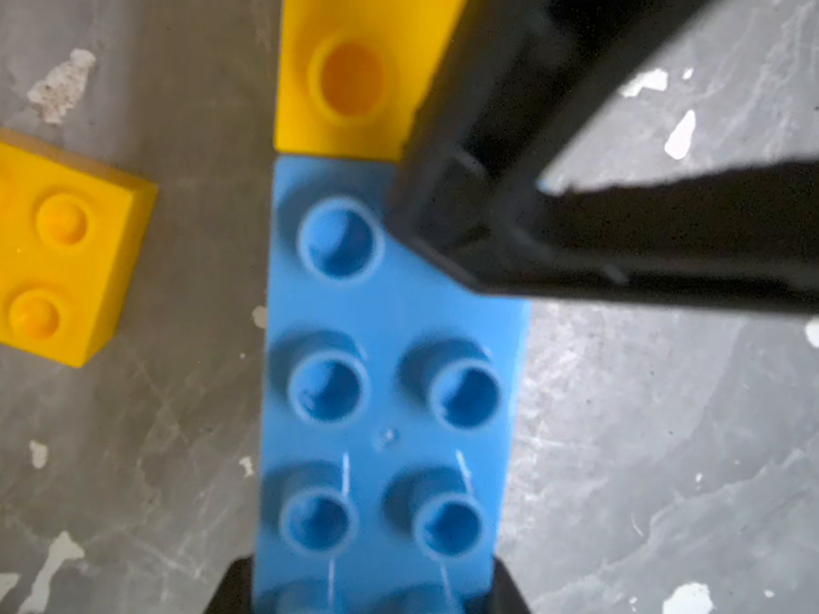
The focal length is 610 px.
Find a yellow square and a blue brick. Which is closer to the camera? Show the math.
Yellow square: pixel (35, 219), depth ≈ 10.1 cm
Blue brick: pixel (393, 356), depth ≈ 7.4 cm
Depths: 7.4 < 10.1
Closer: blue brick
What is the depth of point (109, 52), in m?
0.119
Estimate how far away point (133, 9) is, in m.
0.118
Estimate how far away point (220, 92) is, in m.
0.122
